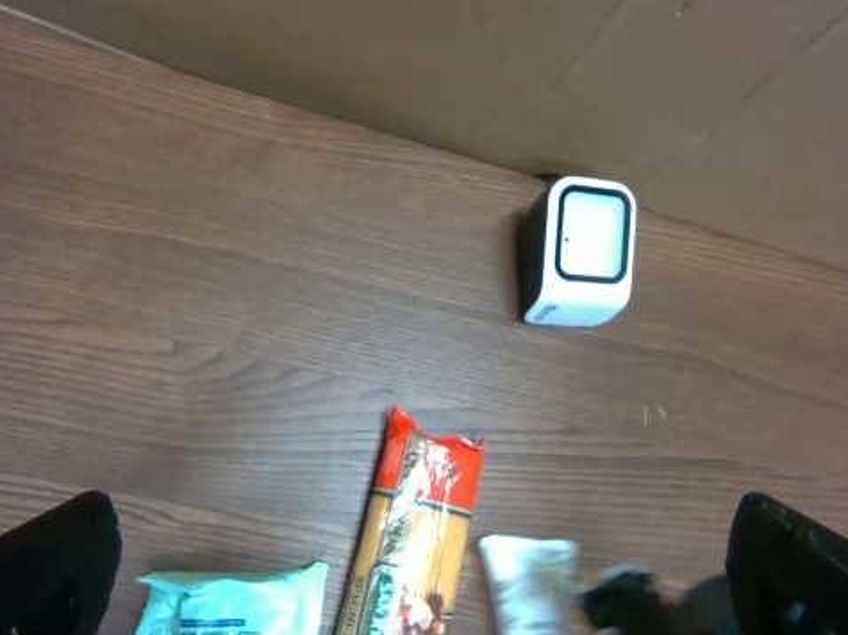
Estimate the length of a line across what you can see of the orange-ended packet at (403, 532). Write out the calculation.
True size ≈ 8.1 cm
Opposite edges: (365, 523), (464, 547)
Size in the image = √((464 - 365)² + (547 - 523)²) = 102 px
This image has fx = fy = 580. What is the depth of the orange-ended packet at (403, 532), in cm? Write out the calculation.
Depth = focal length × true size / size in the image = 580 × 8.1 / 102 = 46.1 cm
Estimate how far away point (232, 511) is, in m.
0.45
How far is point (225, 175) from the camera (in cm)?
53.1
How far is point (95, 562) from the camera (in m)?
0.09
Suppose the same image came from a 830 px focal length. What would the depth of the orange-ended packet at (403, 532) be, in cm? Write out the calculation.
Depth = focal length × true size / size in the image = 830 × 8.1 / 102 = 65.9 cm
